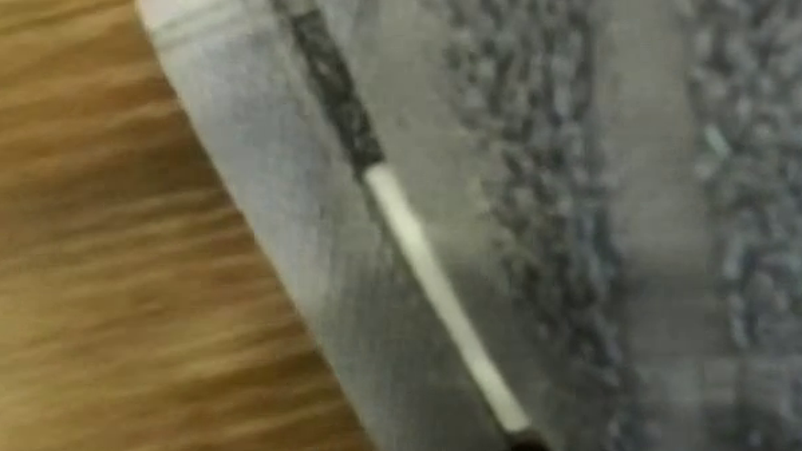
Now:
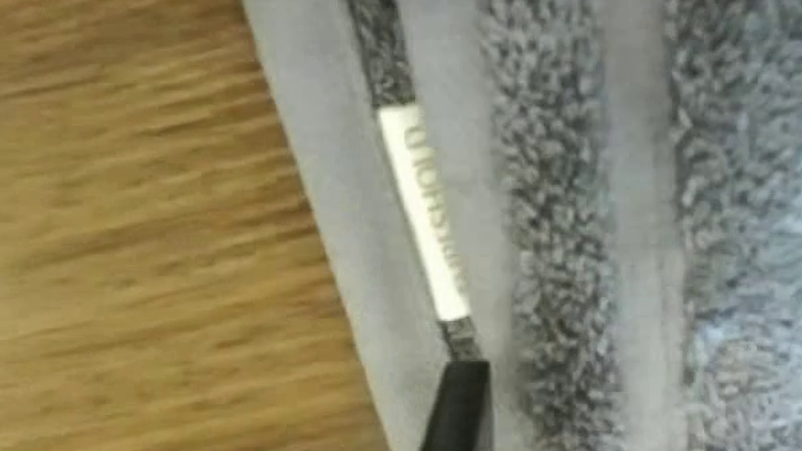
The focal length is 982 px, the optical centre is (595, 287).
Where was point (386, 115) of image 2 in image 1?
moved
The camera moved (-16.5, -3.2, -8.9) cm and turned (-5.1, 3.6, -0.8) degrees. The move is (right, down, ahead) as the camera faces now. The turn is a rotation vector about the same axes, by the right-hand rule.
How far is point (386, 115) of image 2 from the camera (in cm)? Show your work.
Match in image 1: it moved, so can't triangulate
Depth by eye ≈ 15.5 cm
